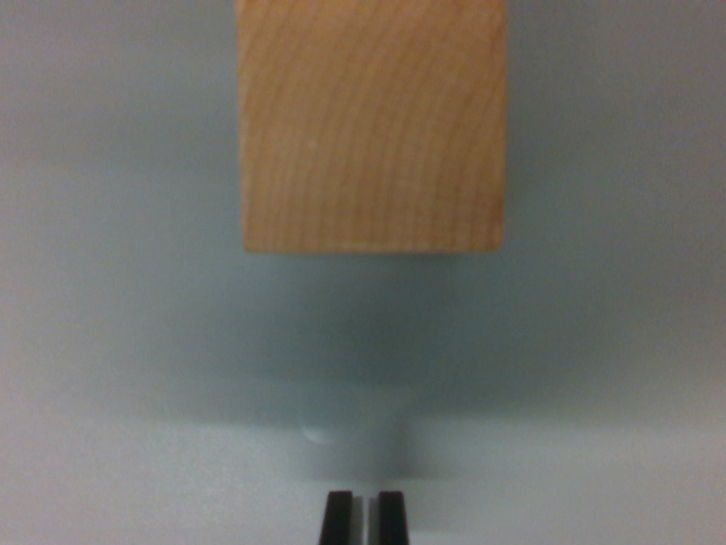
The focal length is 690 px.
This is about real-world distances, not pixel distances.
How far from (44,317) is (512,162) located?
0.111 meters

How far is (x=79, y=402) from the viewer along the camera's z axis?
15.9cm

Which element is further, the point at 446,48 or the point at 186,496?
the point at 186,496

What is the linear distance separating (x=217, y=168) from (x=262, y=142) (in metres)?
0.044

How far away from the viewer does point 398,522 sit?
13.0cm

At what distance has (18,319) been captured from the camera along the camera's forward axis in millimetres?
157

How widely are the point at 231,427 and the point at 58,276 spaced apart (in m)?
0.052

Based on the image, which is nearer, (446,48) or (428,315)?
(446,48)

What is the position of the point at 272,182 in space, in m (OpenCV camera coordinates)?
(-0.016, -0.016, 0.115)

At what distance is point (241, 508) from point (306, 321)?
46 mm

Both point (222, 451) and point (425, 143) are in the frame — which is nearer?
point (425, 143)

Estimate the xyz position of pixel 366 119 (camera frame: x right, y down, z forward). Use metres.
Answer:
(0.000, -0.026, 0.114)

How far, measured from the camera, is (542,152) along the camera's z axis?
156mm

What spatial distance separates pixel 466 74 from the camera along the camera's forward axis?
113mm

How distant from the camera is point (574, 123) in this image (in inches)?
6.12

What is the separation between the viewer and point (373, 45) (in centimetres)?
11.3

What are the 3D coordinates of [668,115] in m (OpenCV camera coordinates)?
(0.067, -0.037, 0.156)

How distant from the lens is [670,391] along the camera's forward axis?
161 mm

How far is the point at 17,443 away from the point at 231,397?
0.163 feet

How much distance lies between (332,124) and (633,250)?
0.082 m

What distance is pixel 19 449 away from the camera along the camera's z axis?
159mm
